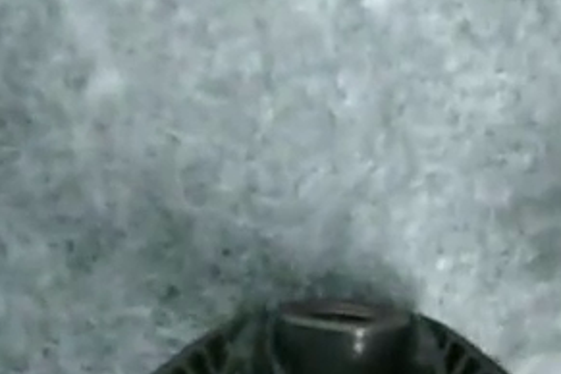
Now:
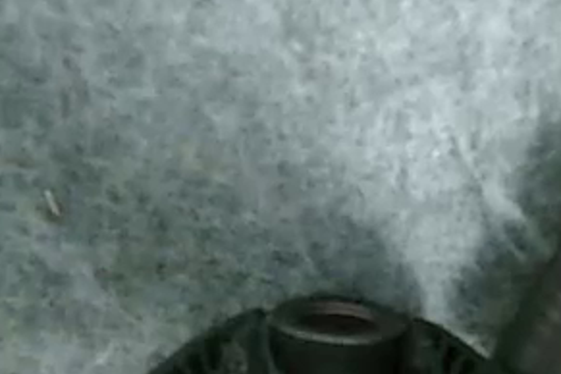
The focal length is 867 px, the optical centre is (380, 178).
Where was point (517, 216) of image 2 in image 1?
out of view
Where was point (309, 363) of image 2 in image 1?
on the gripper
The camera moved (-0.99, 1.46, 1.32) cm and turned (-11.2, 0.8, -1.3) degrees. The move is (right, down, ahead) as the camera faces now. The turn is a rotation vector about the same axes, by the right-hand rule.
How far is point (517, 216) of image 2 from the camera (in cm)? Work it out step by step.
In image 1: out of view, so can't triangulate
Estimated depth ≈ 11.6 cm
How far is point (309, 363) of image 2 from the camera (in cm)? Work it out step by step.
In image 1: it moves with the camera, so can't triangulate
Estimated depth ≈ 10.3 cm
